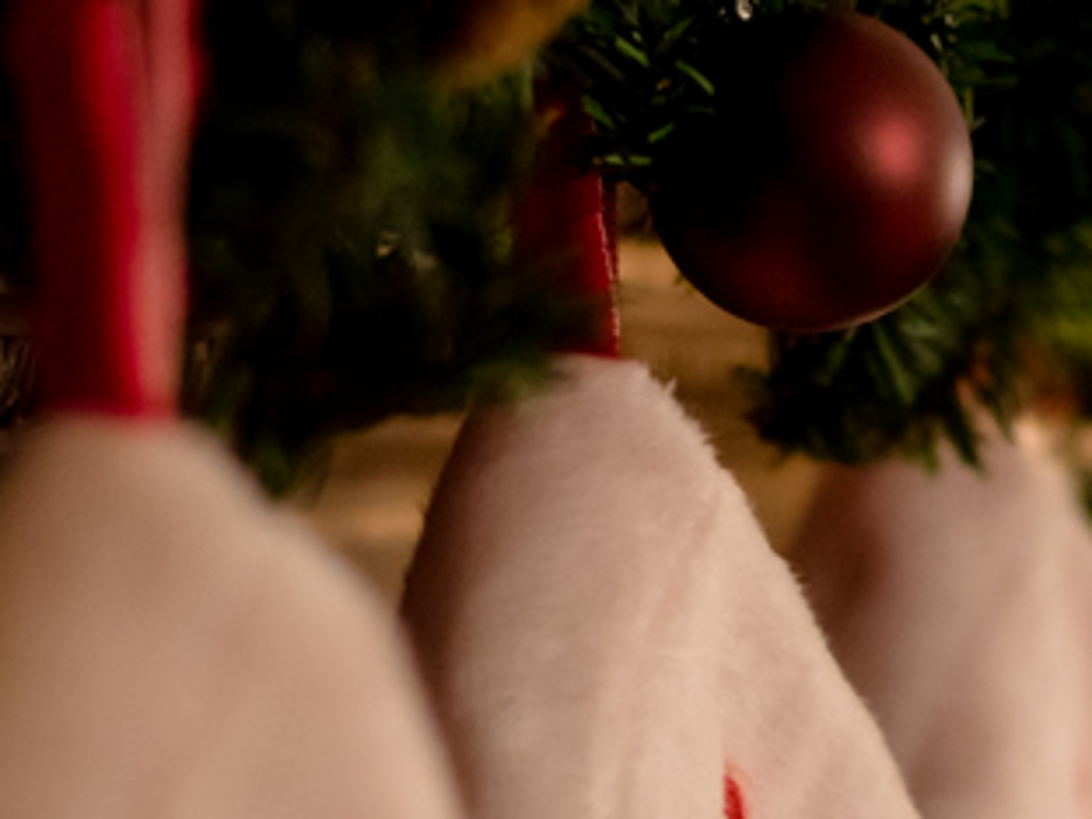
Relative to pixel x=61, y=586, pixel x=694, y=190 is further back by 14.4 cm.
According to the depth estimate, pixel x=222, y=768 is 42.0 cm from the camera.
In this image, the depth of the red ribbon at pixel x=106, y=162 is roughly 43.1 cm.
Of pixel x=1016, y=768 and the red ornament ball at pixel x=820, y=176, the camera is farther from pixel x=1016, y=768.
